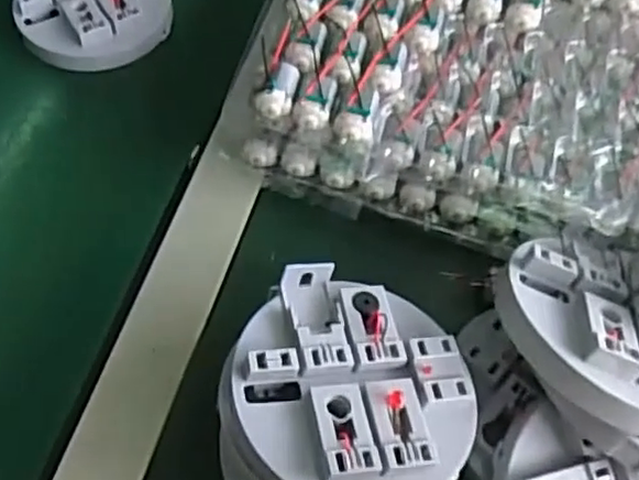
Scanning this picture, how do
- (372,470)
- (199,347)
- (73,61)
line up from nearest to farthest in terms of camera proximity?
1. (372,470)
2. (199,347)
3. (73,61)

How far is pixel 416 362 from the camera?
0.302 metres

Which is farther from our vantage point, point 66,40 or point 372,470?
point 66,40

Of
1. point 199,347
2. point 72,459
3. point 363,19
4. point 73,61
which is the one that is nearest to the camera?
point 72,459

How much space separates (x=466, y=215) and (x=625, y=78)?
0.126 meters

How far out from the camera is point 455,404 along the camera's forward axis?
0.969 ft

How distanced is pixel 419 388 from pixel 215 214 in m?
0.156

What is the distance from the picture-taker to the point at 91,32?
43.1 cm

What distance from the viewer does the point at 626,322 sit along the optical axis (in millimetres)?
306

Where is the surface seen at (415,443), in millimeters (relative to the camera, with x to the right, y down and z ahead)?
(37, 80, 280)

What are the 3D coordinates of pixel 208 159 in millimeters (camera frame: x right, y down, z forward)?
(-66, -48, 406)

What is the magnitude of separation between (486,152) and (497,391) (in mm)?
123

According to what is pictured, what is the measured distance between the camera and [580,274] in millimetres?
324

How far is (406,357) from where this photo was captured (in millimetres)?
303

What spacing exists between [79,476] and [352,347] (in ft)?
0.462

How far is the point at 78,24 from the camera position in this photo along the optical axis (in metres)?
0.433

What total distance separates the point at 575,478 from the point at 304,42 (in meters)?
0.249

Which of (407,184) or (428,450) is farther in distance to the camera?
(407,184)

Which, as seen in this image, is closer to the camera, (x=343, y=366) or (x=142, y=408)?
(x=343, y=366)

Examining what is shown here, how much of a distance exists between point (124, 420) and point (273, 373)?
0.304 ft

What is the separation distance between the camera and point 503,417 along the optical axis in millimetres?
332

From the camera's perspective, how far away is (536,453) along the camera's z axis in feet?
1.009

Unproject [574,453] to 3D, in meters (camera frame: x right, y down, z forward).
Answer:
(0.109, 0.092, 0.314)
